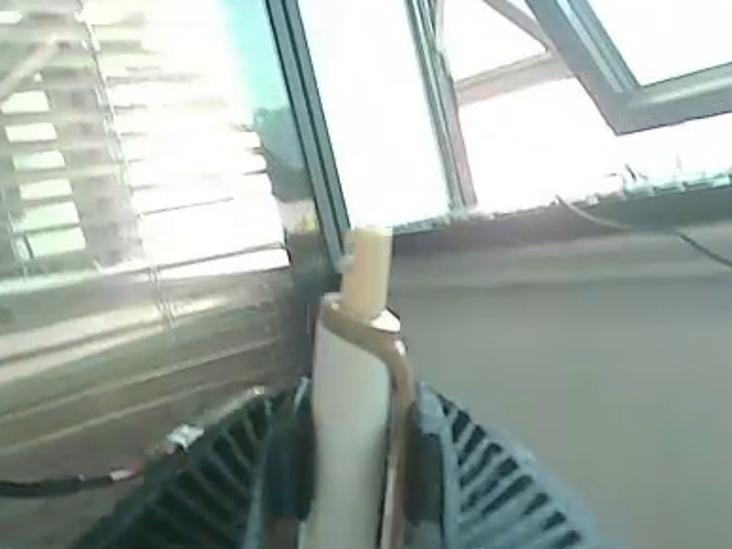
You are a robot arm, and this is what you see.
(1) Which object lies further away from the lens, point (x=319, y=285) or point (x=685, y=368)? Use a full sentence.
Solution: Comparing point (x=319, y=285) with point (x=685, y=368), the object at greater depth is point (x=319, y=285).
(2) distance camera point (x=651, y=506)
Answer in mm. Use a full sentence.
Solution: The estimated depth of point (x=651, y=506) from the camera is 630 mm.
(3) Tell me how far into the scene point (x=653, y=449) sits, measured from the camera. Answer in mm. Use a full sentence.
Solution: In this image, the depth of point (x=653, y=449) is roughly 619 mm.
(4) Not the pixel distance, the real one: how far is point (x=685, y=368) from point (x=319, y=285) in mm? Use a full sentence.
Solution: A straight line from point (x=685, y=368) to point (x=319, y=285) would be 396 mm long.
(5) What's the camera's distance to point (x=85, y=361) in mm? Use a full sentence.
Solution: The camera's distance to point (x=85, y=361) comes out to 740 mm.
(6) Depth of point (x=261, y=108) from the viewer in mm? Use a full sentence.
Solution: Point (x=261, y=108) is at a depth of 849 mm.
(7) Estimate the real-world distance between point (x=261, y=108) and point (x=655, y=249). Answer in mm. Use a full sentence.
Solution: The segment joining point (x=261, y=108) and point (x=655, y=249) has a length of 442 mm.
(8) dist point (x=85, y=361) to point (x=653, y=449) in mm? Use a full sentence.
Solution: Point (x=85, y=361) and point (x=653, y=449) are 467 mm apart.
